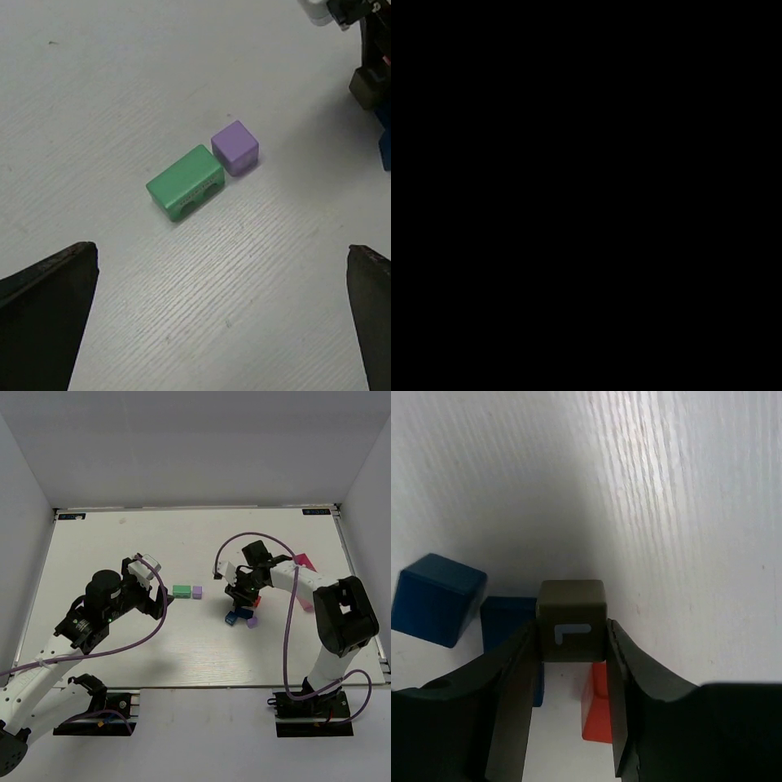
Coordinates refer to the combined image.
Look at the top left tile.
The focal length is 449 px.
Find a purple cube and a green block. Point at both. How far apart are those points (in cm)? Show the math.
Purple cube: pixel (235, 146), depth ≈ 37.2 cm
Green block: pixel (185, 181), depth ≈ 36.4 cm
Difference across the image ≈ 5.0 cm
Depth difference = 37.2 - 36.4 = 0.8 cm
Straight-line distance = √(difference across the image² + depth difference²) = √(5.0² + 0.8²) = 5.1 cm
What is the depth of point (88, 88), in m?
0.43
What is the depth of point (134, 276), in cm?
36.7
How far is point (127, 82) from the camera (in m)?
0.43
